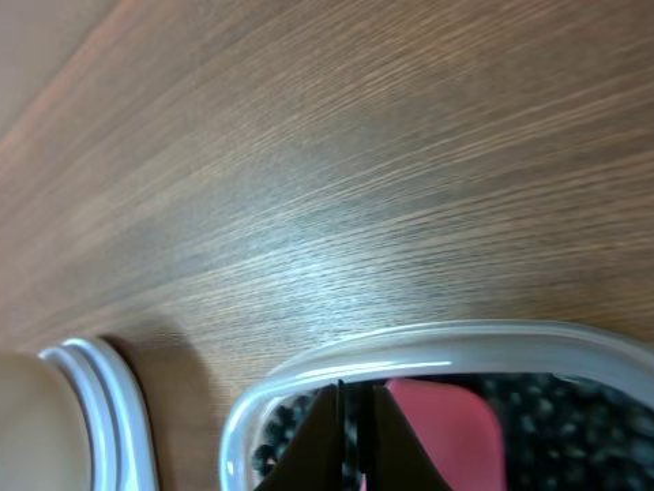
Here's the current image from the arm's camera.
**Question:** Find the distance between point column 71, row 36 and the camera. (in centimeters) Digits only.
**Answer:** 39.6

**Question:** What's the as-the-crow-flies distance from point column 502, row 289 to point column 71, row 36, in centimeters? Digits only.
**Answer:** 41.9

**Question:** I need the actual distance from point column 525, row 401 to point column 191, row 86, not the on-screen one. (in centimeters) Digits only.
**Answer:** 27.0

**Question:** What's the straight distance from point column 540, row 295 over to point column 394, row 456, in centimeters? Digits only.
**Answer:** 12.3

